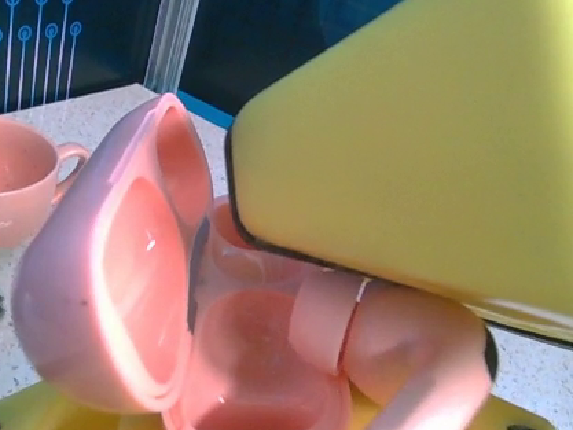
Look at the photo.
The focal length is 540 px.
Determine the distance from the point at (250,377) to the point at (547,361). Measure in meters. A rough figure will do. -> 0.51 m.
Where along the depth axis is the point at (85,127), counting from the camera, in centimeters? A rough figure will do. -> 59 cm.
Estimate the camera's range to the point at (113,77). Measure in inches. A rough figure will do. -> 28 in.
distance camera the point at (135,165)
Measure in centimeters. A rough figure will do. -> 7 cm.
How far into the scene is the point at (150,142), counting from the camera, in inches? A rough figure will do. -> 3 in.
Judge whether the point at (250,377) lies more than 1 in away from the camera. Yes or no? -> Yes.
